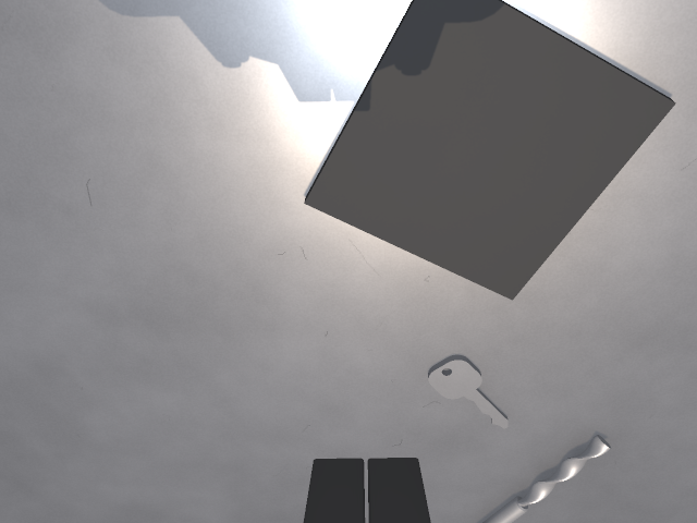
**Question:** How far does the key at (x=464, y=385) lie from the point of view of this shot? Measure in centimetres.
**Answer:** 26.1

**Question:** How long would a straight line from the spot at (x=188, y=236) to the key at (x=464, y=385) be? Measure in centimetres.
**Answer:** 12.1

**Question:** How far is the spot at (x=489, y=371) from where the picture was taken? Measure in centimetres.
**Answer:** 26.0

